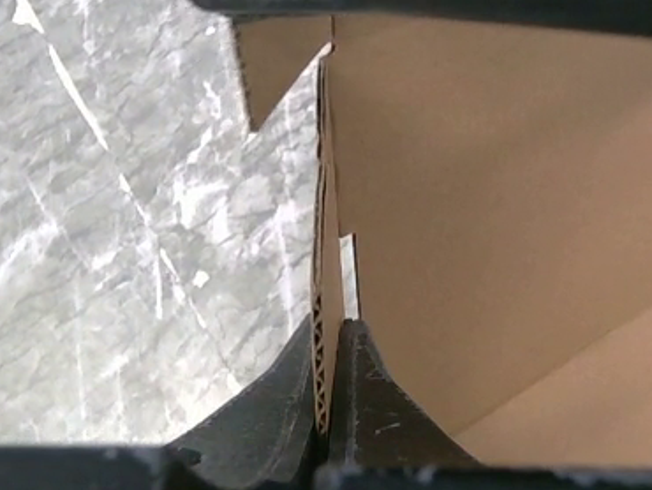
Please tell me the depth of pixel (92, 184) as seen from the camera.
About 31.0 centimetres from the camera.
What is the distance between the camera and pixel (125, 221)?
Pixel (125, 221) sits about 30.4 centimetres away.
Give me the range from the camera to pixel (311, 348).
Somewhere near 12.1 centimetres.
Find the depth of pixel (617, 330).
Its depth is about 25.0 centimetres.
